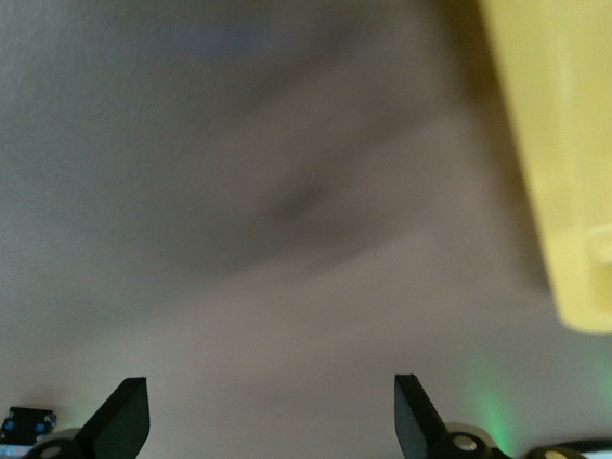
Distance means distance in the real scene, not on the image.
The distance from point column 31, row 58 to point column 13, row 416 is 323 mm.
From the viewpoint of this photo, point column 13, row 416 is 332 mm away.
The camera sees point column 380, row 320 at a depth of 259 mm.
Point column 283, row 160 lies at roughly 167 mm from the camera.
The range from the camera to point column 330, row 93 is 147 mm.
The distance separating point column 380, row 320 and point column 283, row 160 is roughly 136 mm.
